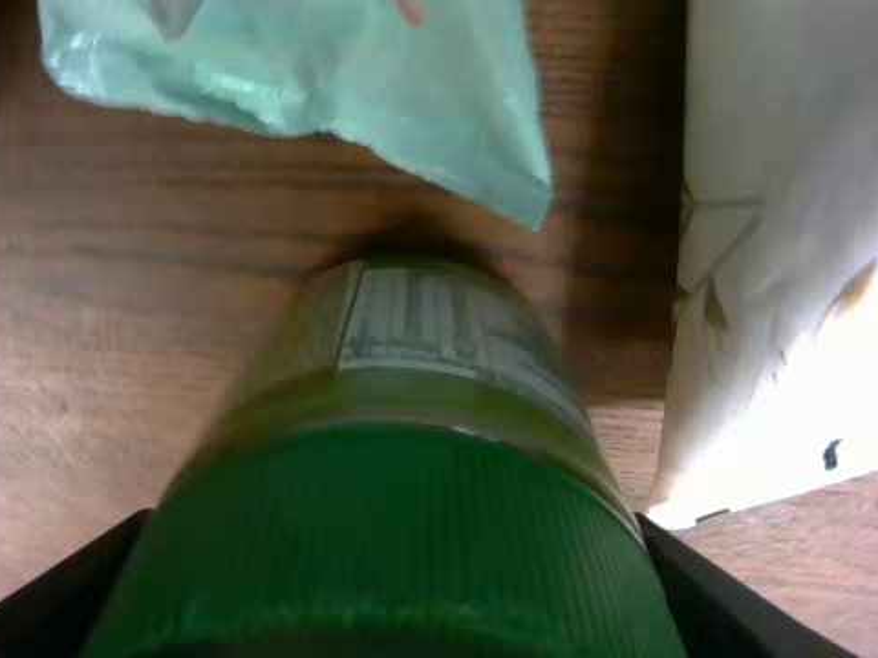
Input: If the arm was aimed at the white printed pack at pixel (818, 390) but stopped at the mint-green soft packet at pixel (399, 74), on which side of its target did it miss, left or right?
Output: left
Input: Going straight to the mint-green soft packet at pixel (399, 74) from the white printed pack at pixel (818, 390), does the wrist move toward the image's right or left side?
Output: left
